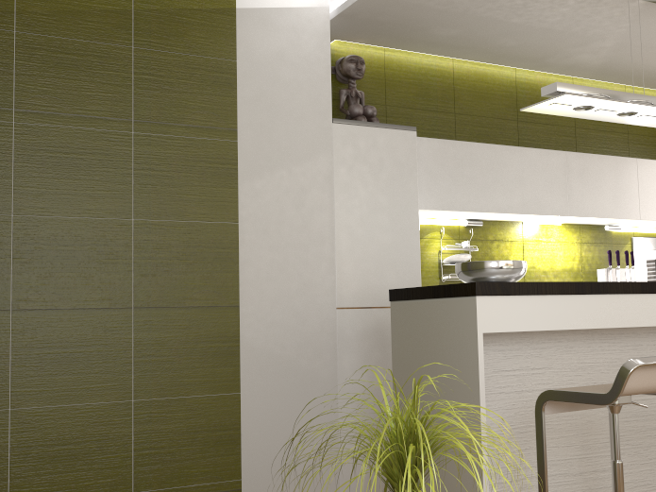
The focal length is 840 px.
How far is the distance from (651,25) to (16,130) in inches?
138

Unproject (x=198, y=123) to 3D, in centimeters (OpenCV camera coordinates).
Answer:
(-64, -61, 417)

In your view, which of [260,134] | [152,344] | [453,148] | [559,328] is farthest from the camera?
[453,148]

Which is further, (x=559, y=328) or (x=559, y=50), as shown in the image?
(x=559, y=50)

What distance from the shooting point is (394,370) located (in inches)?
146

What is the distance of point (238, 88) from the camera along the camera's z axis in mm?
4277

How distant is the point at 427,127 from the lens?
5330mm

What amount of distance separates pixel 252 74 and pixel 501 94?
6.70 feet

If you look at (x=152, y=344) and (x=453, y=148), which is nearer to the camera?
(x=152, y=344)

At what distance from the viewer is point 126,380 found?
3.90 m

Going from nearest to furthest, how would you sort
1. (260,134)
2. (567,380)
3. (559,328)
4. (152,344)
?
(559,328) < (567,380) < (152,344) < (260,134)

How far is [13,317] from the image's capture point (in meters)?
3.72

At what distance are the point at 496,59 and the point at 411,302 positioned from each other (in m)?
2.44

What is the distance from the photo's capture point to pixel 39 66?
3862 millimetres

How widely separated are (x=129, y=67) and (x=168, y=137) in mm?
371

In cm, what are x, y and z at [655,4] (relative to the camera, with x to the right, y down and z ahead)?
(178, -132, 445)

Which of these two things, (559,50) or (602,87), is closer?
(559,50)

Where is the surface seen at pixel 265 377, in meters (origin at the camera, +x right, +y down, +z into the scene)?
(-0.31, 0.65, 4.20)

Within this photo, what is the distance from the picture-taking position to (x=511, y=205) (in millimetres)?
5154

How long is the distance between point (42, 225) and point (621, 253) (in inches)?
159

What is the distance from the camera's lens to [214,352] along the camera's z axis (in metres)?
4.10

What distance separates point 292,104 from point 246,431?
5.52 ft

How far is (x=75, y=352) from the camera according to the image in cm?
382
